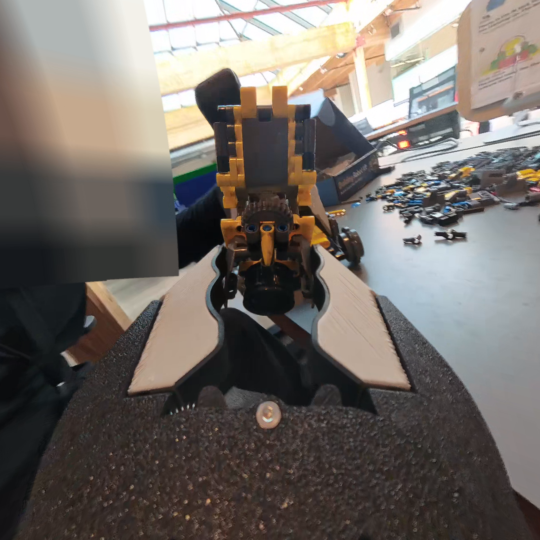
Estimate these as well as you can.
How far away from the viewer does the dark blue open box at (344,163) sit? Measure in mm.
The depth is 496 millimetres.
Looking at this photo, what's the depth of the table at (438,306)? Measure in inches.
Estimated at 5.8 inches.
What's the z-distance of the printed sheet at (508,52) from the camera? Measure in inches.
15.3 inches, roughly.
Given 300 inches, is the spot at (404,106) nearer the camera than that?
yes
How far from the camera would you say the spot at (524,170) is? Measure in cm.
Close to 28.0 centimetres.
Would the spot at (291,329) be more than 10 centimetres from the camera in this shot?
yes
